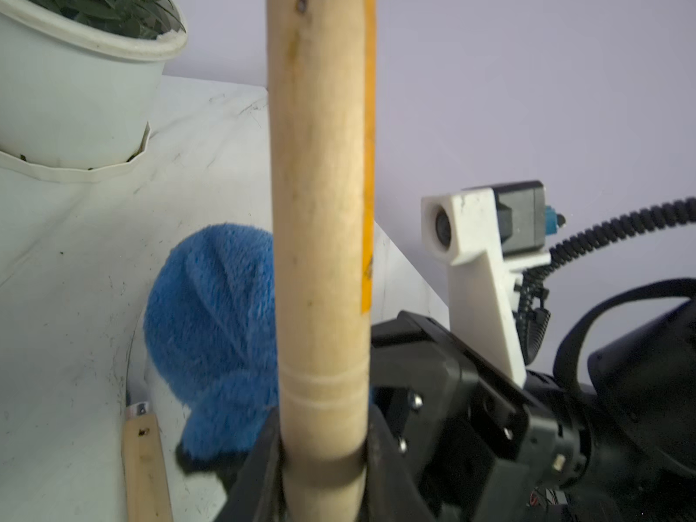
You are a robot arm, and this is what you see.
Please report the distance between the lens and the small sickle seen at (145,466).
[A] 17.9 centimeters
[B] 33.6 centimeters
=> [A] 17.9 centimeters
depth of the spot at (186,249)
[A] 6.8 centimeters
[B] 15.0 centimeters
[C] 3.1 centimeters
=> [B] 15.0 centimeters
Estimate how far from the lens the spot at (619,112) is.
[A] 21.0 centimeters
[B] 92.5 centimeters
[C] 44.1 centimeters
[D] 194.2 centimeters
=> [C] 44.1 centimeters
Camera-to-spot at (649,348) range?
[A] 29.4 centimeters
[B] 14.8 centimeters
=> [B] 14.8 centimeters
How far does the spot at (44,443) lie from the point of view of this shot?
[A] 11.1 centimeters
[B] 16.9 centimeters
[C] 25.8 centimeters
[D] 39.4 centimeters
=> [B] 16.9 centimeters
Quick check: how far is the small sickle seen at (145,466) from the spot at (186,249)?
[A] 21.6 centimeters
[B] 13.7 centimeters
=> [B] 13.7 centimeters
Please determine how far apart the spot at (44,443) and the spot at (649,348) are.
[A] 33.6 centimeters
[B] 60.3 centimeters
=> [A] 33.6 centimeters
